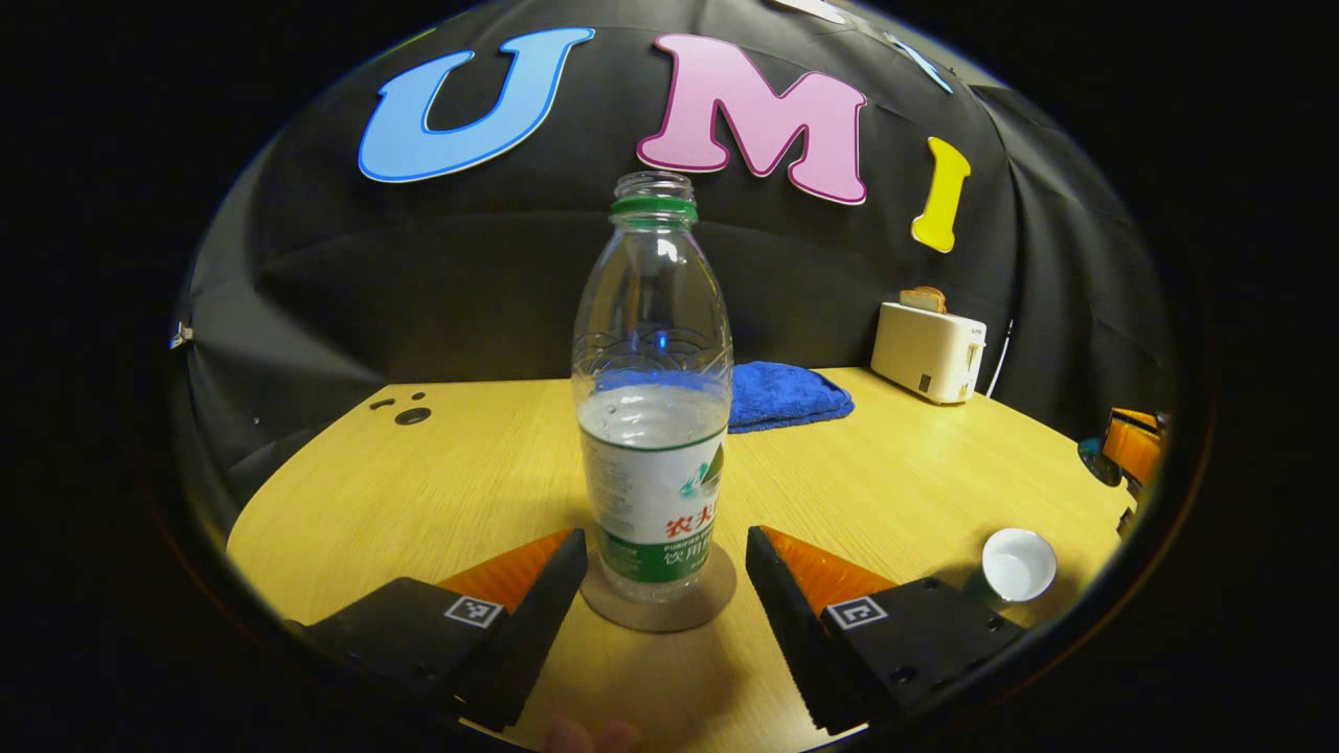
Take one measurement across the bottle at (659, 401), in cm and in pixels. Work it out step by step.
Physical size ≈ 5.6 cm
Edges: (574, 402), (731, 401)
Size in pixels = √((731 - 574)² + (402 - 401)²) = 157 px
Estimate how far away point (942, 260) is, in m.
0.477
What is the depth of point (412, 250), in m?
0.317
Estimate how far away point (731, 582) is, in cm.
17.8
